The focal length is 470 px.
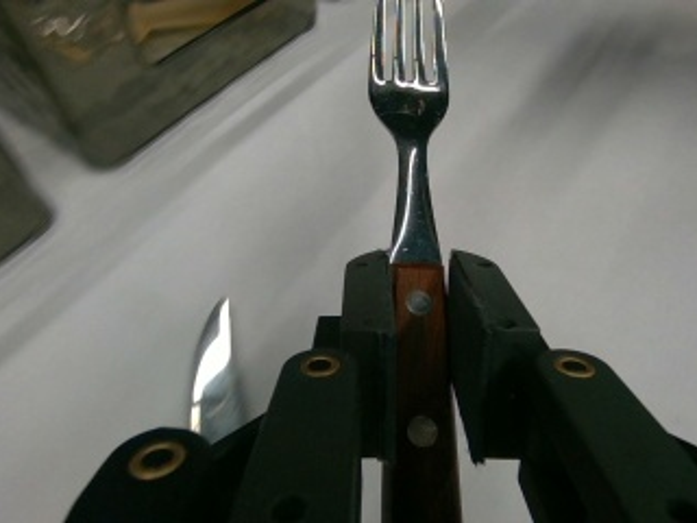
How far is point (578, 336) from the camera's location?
173 mm

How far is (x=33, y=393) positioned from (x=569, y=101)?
26.8 cm

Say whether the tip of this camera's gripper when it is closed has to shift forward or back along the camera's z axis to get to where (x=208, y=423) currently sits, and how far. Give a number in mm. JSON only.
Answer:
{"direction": "forward", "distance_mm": 38}

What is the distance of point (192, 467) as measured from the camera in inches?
2.19

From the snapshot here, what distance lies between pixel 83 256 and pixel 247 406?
86 millimetres

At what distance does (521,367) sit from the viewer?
0.069m

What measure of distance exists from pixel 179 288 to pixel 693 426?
188mm

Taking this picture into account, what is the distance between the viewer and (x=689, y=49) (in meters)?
0.279

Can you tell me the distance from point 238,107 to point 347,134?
5.4 cm

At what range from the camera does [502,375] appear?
7.0 cm

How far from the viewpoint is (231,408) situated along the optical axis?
154 mm

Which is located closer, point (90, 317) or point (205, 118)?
point (90, 317)

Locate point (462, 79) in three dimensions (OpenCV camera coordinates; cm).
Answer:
(6.2, -9.8, 25.0)

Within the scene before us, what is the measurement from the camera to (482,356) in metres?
0.071

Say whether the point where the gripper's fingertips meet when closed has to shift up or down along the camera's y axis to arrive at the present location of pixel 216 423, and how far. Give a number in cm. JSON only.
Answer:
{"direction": "down", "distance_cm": 4.4}

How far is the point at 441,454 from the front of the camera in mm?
80

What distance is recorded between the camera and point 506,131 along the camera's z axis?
0.755 feet

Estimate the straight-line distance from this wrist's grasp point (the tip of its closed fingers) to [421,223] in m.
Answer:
0.018

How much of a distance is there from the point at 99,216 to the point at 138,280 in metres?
0.035

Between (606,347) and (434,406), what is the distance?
120mm

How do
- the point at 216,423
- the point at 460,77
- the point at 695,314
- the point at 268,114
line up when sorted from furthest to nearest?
the point at 460,77
the point at 268,114
the point at 695,314
the point at 216,423

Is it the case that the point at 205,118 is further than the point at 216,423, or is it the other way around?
the point at 205,118

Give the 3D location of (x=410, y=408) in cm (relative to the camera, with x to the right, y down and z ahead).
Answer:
(1.1, 2.6, 8.3)

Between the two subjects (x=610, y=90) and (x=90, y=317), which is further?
(x=610, y=90)

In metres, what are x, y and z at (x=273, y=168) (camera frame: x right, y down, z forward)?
(-0.032, -0.040, 0.209)

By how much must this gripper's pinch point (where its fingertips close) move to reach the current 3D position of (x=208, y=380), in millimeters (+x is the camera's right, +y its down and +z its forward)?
(-63, 32, 46)

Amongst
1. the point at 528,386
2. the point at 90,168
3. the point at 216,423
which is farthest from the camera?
the point at 90,168
